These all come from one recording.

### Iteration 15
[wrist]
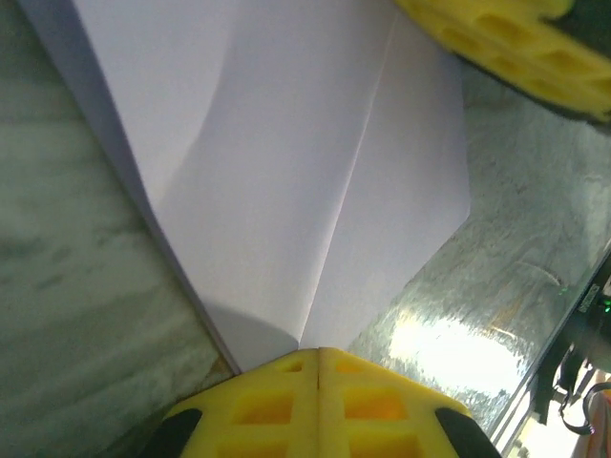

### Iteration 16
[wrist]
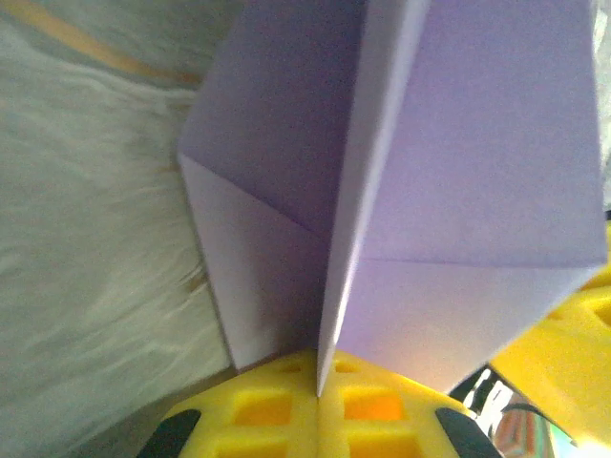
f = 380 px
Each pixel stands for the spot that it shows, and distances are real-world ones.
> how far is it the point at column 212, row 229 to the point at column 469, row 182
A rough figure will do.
~43 mm
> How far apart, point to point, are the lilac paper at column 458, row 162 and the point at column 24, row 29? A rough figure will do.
~60 mm
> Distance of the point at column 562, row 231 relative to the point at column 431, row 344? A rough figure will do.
~33 mm
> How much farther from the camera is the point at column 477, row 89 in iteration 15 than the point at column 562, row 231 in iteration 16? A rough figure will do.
55 mm
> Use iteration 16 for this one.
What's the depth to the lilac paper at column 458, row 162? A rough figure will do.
~62 mm
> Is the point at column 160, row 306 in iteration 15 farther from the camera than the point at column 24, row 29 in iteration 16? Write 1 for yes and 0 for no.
1
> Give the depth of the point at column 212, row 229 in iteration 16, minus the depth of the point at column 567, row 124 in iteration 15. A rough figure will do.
-128 mm
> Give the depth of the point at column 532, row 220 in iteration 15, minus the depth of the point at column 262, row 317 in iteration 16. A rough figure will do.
112 mm
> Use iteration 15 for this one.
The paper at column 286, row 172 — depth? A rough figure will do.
~75 mm
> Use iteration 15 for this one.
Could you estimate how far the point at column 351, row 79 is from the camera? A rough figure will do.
~81 mm
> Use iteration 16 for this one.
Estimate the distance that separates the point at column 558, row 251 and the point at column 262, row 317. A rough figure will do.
~55 mm
